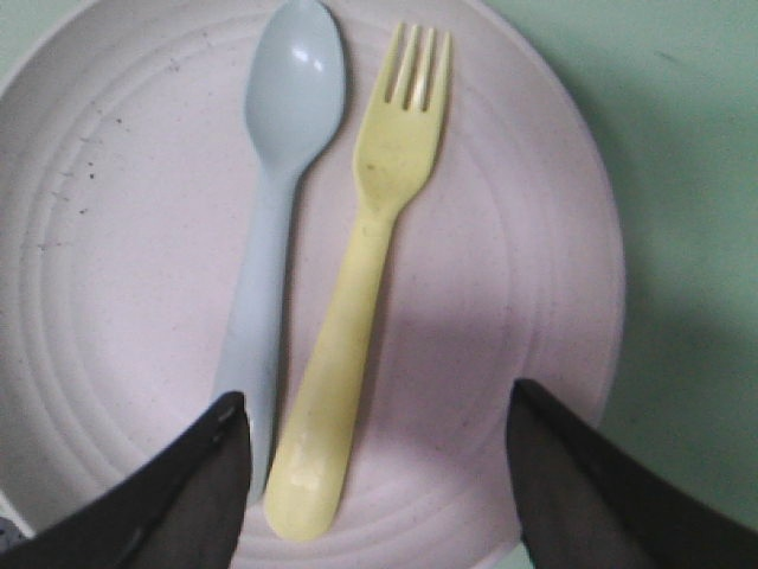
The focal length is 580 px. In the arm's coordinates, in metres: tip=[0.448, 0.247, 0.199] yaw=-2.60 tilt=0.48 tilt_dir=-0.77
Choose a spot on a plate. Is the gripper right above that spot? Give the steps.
Plate: pixel (521, 298)
Spot straight below the gripper: (416, 393)
Error right in the picture ≈ 0.034 m
Error up in the picture ≈ 0.029 m
Picture right, in the arm's axes = (cos(yaw), sin(yaw)) = (cos(-2.60), sin(-2.60)) = (-0.857, -0.516)
Picture up, in the arm's axes = (-sin(yaw), cos(yaw)) = (0.516, -0.857)
Move = error right × picture right + error up × picture up = 0.034 × (-0.857, -0.516) + 0.029 × (0.516, -0.857) = (-0.014, -0.042) m
Goal = tip + move = (0.448, 0.247) + (-0.014, -0.042) = (0.434, 0.205) m
Length of the move = √((-0.014)² + (-0.042)²) = 0.044 m
Lined up (within 0.02 m)? 0.044 ≥ 0.02, so no
